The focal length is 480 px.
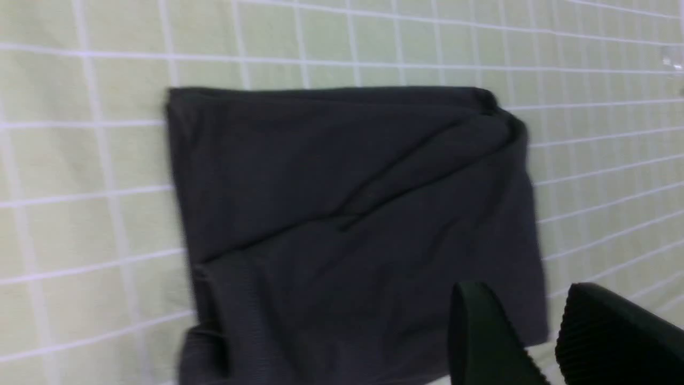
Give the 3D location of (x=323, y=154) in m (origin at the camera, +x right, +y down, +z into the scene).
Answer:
(-0.015, -0.032, 0.354)

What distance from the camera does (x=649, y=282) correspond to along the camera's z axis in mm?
659

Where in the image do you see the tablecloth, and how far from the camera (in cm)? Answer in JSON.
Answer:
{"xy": [80, 161], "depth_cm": 27.0}

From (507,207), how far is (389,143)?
0.395ft

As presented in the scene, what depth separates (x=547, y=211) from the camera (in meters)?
0.522

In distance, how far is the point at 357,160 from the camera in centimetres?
37.1

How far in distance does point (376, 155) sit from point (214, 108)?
134mm

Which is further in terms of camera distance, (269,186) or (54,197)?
(269,186)

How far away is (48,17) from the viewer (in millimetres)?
261

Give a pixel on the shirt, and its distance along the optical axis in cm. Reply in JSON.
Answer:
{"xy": [348, 225], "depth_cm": 34.0}

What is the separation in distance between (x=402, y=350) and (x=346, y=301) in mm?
48

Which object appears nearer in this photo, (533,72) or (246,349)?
(246,349)

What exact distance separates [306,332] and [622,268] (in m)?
0.502

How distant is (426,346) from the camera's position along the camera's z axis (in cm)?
34.1

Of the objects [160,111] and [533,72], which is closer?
[160,111]

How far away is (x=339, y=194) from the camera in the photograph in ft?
1.182

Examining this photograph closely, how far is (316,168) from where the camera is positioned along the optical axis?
0.350m

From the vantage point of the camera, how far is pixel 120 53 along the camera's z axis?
0.283m

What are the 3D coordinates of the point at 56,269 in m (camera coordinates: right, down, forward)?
(-0.156, 0.039, 0.264)
